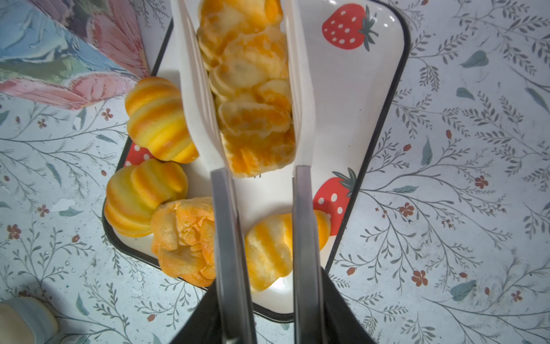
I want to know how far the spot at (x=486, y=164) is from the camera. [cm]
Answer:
approx. 22.4 cm
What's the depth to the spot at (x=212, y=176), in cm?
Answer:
approx. 7.6 cm
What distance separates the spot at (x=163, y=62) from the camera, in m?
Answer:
approx. 0.232 m
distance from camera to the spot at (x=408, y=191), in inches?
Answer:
approx. 8.9 in
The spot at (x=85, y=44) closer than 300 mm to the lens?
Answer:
yes
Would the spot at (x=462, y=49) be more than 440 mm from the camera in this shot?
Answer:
no
